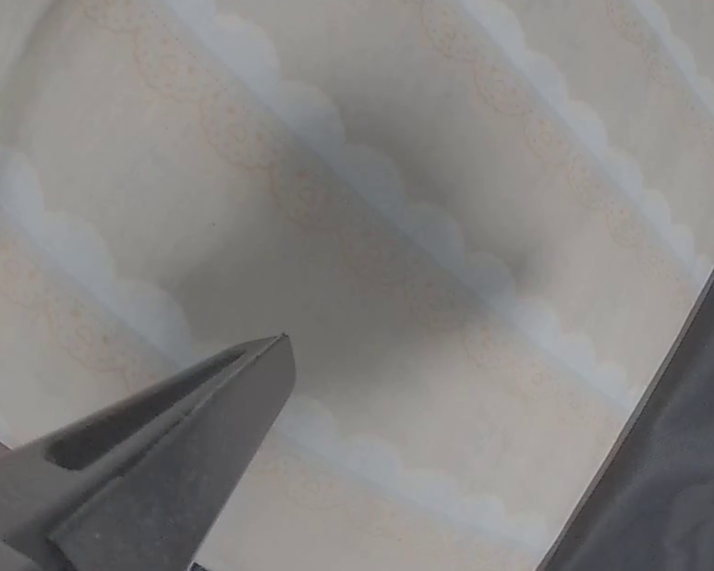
Report the depth value at the point at (473, 3).
a) 6.0 inches
b) 3.0 inches
Answer: a) 6.0 inches
What's the camera's distance to the point at (596, 26)?
a) 1.5 inches
b) 3.2 inches
c) 6.6 inches
d) 13.7 inches
Answer: c) 6.6 inches
Give me the range from the camera to the point at (117, 342).
a) 11.9 inches
b) 5.8 inches
Answer: b) 5.8 inches
Please estimate how far the point at (327, 30) lies from the point at (117, 342).
a) 12.7 inches
b) 2.7 inches
c) 4.5 inches
d) 7.6 inches
Answer: c) 4.5 inches
how far the point at (251, 394) from the point at (268, 103)
a) 13.3 inches
b) 6.8 inches
c) 3.5 inches
Answer: c) 3.5 inches
How far would I have to move to get from the point at (473, 3) to the point at (596, 26) in a straight line?
a) 2.5 inches
b) 19.2 inches
c) 9.7 inches
d) 4.9 inches
Answer: a) 2.5 inches
What's the camera's distance to the point at (251, 394)?
a) 8.3 inches
b) 3.9 inches
Answer: b) 3.9 inches
Is the point at (331, 228) at less than 15 inches from the camera?
a) No
b) Yes
Answer: b) Yes
